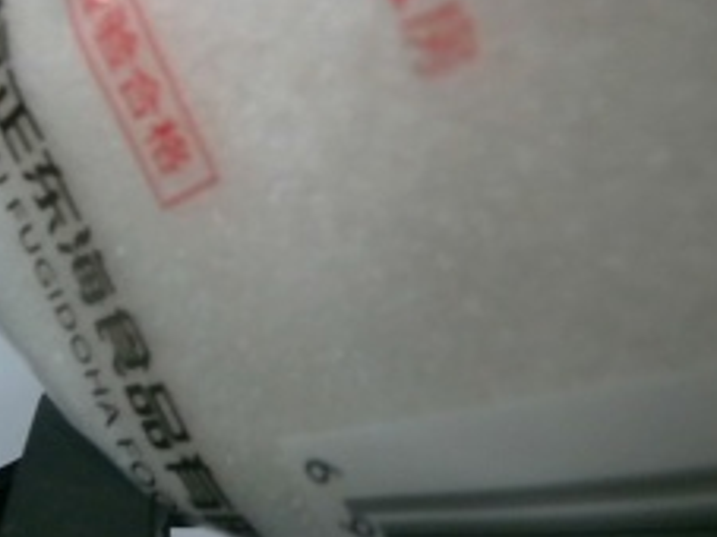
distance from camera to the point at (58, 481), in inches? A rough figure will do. 3 inches
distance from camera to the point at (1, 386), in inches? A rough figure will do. 8 inches
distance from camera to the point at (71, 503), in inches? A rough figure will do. 3 inches
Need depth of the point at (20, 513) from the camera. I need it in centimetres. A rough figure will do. 7 centimetres
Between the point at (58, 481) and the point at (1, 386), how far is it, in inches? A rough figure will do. 6 inches
